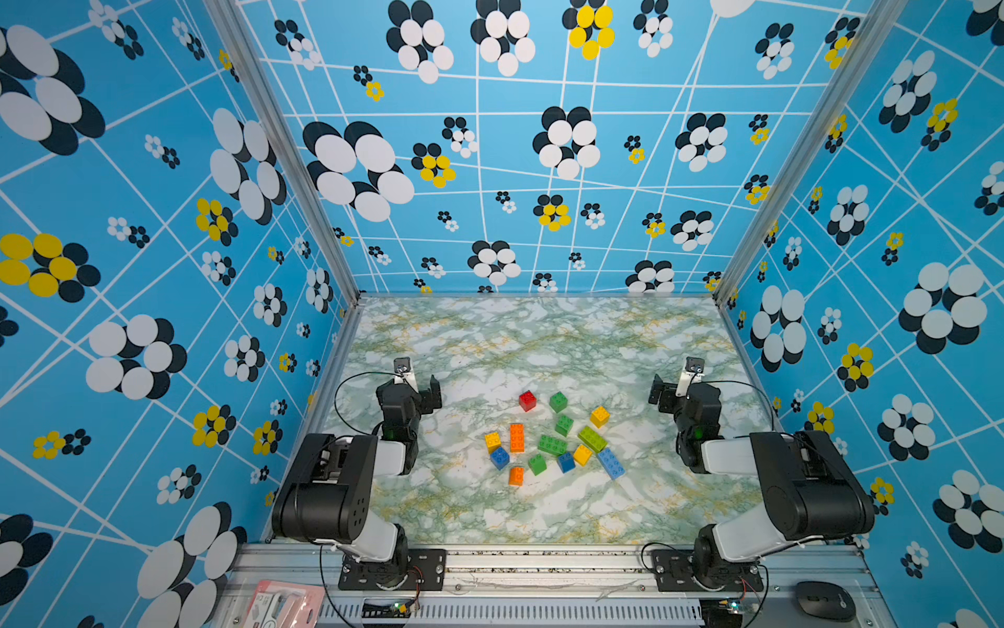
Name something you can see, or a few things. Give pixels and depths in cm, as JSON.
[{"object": "yellow lego brick", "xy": [493, 441], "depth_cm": 88.4}, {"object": "orange long lego brick", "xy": [516, 431], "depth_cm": 92.3}, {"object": "small blue lego brick", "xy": [566, 463], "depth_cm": 87.8}, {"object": "green long lego brick", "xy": [549, 444], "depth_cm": 90.1}, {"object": "small orange lego brick", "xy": [516, 477], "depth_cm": 84.7}, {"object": "yellow lego brick", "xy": [582, 455], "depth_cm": 88.1}]
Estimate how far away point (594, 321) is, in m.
1.166
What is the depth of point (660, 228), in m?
1.085
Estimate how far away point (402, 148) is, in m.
0.913
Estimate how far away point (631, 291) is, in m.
1.261
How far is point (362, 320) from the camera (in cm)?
117.5
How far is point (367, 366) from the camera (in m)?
1.058
